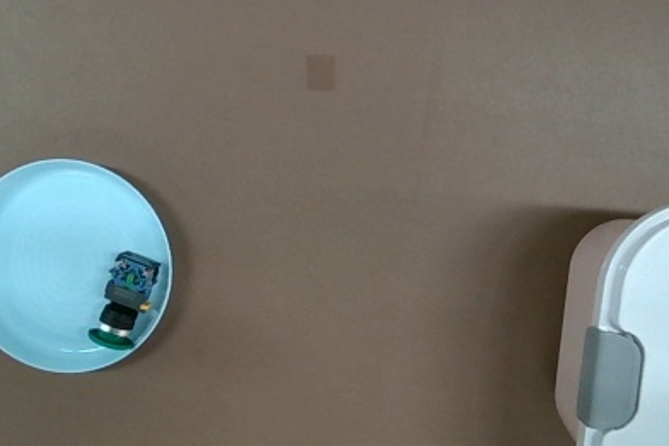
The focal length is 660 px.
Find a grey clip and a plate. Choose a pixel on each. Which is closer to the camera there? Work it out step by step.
Grey clip: pixel (613, 380), depth ≈ 42.9 cm
Plate: pixel (29, 262), depth ≈ 58.1 cm
Compare the depths: 42.9 < 58.1
Closer: grey clip
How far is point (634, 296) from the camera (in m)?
0.425
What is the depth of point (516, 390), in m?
0.587
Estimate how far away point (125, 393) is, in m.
0.593
